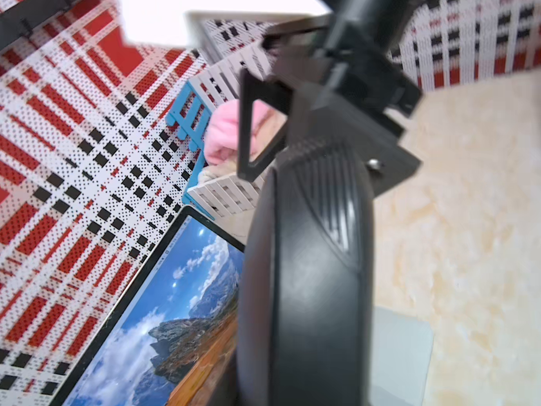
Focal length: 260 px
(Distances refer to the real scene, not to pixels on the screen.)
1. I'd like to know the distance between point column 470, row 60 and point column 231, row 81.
520 millimeters
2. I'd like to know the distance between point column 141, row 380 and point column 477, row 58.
765 millimeters
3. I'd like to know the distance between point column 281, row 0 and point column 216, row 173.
496 millimeters
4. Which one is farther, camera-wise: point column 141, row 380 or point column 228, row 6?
Point column 141, row 380
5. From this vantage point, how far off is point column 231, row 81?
653 millimeters
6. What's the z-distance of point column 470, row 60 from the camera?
524 millimeters
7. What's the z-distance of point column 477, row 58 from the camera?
516 millimeters
